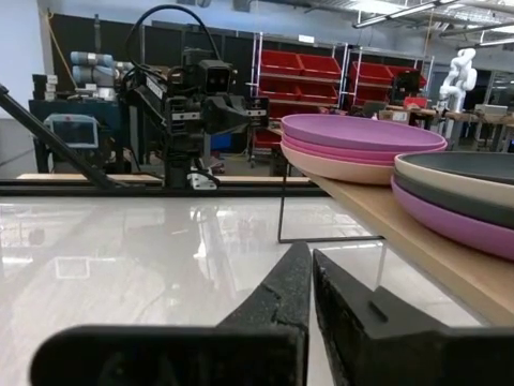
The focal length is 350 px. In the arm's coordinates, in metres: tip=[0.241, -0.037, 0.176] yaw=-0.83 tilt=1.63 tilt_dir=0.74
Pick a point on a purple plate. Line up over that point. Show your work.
Purple plate: at (501, 241)
Where the gripper would land: below the picture
Offset right in the picture: about 0.118 m
Offset up in the picture: about 0.073 m
Picture right, in the arm's axes = (cos(yaw), sin(yaw)) = (cos(-0.83), sin(-0.83)) = (0.675, -0.738)
Picture up, in the arm's axes = (-sin(yaw), cos(yaw)) = (0.738, 0.675)
Move = offset right * picture right + offset up * picture up = 0.118 * (0.675, -0.738) + 0.073 * (0.738, 0.675) = (0.134, -0.038) m
Target = tip + move = (0.241, -0.037) + (0.134, -0.038) = (0.375, -0.075) m
Length of the move = sqrt(0.134^2 + (-0.038)^2) = 0.139 m
Lined up already (within 0.02 m)? 0.139 >= 0.02, so no
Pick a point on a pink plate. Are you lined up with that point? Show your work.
Pink plate: at (342, 171)
Where the gripper would land: below the picture
Offset right in the picture: about 0.060 m
Offset up in the picture: about 0.227 m
Picture right, in the arm's axes = (cos(yaw), sin(yaw)) = (cos(-0.83), sin(-0.83)) = (0.675, -0.738)
Picture up, in the arm's axes = (-sin(yaw), cos(yaw)) = (0.738, 0.675)
Move = offset right * picture right + offset up * picture up = 0.060 * (0.675, -0.738) + 0.227 * (0.738, 0.675) = (0.208, 0.109) m
Target = tip + move = (0.241, -0.037) + (0.208, 0.109) = (0.449, 0.072) m
Length of the move = sqrt(0.208^2 + 0.109^2) = 0.235 m
Lined up (within 0.02 m)? 0.235 >= 0.02, so no
